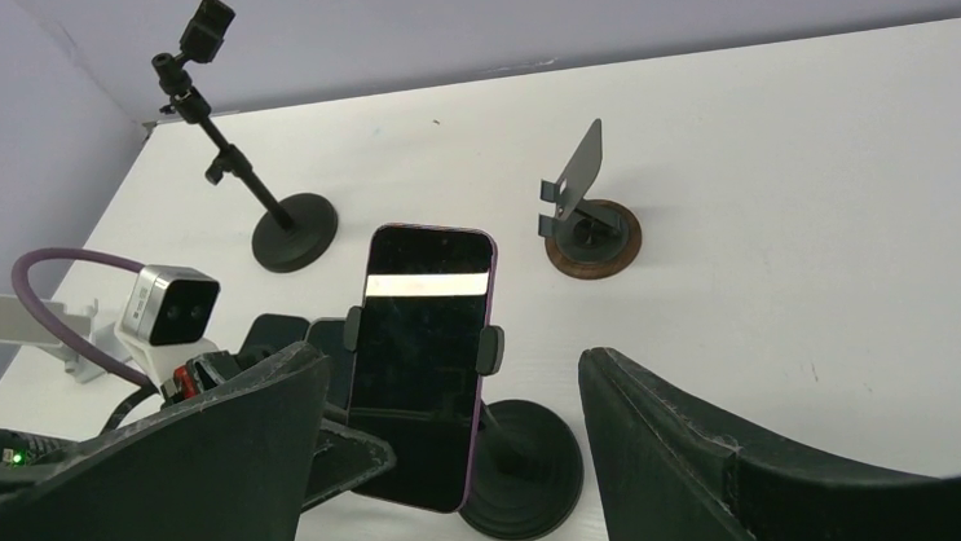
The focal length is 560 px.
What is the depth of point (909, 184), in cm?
48.7
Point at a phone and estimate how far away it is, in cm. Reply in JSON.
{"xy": [431, 263], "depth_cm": 29.5}
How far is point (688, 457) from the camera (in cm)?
7.9
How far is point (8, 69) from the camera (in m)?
0.775
